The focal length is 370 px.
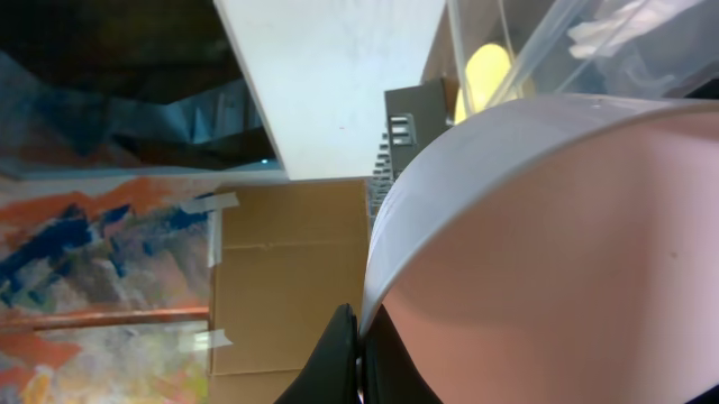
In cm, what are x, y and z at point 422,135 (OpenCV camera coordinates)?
(10.8, -10.5, 58.9)

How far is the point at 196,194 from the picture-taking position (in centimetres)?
123.3

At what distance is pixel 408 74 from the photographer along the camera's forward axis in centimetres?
74.5

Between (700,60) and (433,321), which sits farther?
(700,60)

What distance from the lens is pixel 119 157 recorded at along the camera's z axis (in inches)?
47.02

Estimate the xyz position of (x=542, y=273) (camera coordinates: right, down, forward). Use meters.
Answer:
(0.077, 0.030, 0.151)

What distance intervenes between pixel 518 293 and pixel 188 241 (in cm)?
121.8

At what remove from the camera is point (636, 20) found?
0.612 feet

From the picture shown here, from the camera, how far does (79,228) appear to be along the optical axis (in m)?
1.19

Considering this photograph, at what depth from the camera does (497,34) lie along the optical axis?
1.291 feet

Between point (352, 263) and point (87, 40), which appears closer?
point (87, 40)

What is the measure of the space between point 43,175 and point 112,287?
0.47 meters

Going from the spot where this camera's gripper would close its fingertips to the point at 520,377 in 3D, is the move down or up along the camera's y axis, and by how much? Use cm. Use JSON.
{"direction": "down", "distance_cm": 3.8}

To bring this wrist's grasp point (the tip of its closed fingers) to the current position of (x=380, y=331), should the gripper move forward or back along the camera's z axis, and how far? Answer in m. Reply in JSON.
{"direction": "back", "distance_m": 0.019}

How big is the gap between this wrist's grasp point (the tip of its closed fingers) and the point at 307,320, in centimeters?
109.5

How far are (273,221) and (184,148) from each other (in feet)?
1.24

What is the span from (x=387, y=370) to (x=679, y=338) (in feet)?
0.44

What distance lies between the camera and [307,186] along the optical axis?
1242mm

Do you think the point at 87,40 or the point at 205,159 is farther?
the point at 205,159

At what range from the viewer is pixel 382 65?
71.4 cm

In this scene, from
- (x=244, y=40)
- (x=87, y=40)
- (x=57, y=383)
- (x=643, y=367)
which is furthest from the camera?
(x=57, y=383)

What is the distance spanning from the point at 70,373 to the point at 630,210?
1463mm

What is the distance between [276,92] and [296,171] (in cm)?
43.0

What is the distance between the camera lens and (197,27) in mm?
719

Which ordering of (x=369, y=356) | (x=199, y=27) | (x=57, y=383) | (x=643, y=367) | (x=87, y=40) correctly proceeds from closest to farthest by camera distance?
(x=369, y=356)
(x=643, y=367)
(x=199, y=27)
(x=87, y=40)
(x=57, y=383)

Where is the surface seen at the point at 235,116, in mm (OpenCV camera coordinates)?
(-362, -252, 1089)

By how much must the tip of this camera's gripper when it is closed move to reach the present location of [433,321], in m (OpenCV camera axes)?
(0.031, 0.014, 0.052)
